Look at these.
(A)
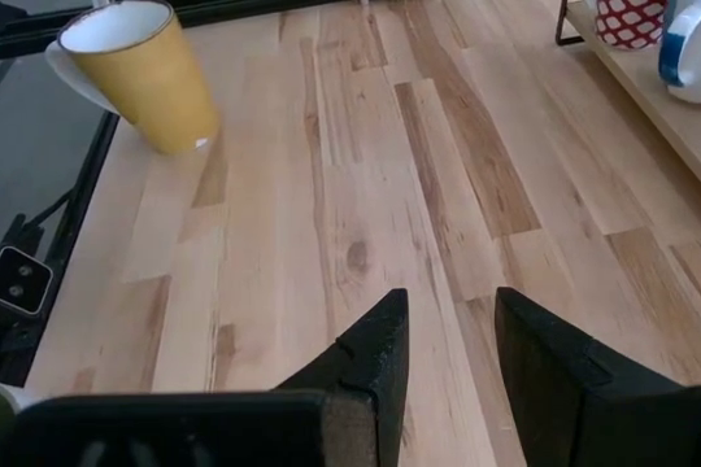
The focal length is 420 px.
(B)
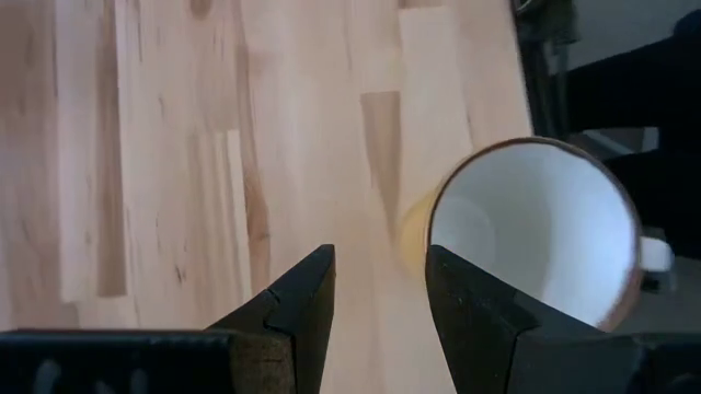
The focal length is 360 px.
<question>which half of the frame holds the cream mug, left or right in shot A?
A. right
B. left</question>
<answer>B.</answer>
